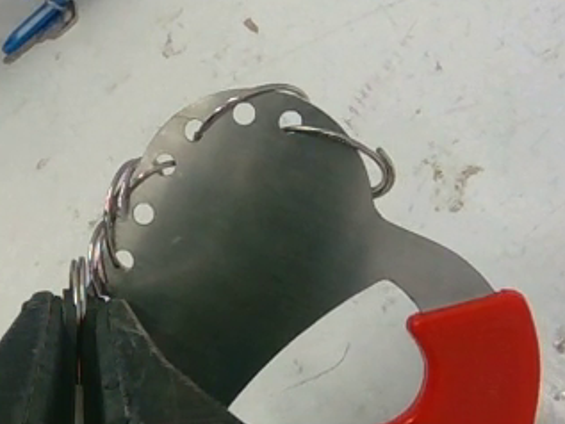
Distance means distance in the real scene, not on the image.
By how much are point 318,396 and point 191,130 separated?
9.3 centimetres

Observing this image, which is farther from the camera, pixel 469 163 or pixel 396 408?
pixel 469 163

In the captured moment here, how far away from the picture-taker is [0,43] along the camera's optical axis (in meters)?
0.431

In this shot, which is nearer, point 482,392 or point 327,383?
point 482,392

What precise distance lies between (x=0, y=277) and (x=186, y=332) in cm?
18.9

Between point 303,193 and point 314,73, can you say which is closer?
point 303,193

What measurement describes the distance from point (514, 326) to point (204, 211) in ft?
0.196

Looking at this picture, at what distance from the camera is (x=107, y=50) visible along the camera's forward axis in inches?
14.30

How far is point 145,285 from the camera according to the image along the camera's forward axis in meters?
0.143

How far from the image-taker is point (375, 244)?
0.152 m

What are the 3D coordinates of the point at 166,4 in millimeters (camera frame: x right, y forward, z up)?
(-54, 360, 97)

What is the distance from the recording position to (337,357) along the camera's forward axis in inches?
8.38

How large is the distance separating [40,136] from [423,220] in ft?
0.657

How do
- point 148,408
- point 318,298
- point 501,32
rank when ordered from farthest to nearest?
1. point 501,32
2. point 318,298
3. point 148,408

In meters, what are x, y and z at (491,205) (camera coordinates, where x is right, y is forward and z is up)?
(0.052, 0.218, 0.002)

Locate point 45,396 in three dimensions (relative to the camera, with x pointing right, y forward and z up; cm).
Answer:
(-2.9, 9.1, -2.3)

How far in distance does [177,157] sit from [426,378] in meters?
0.062

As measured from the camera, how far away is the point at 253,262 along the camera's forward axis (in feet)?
0.484

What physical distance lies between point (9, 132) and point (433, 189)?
226 millimetres

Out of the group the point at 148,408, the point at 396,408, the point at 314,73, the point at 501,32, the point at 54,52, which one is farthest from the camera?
the point at 54,52

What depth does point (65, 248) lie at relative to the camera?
11.61 inches

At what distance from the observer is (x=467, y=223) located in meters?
0.218

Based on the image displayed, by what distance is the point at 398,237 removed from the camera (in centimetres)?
15.3
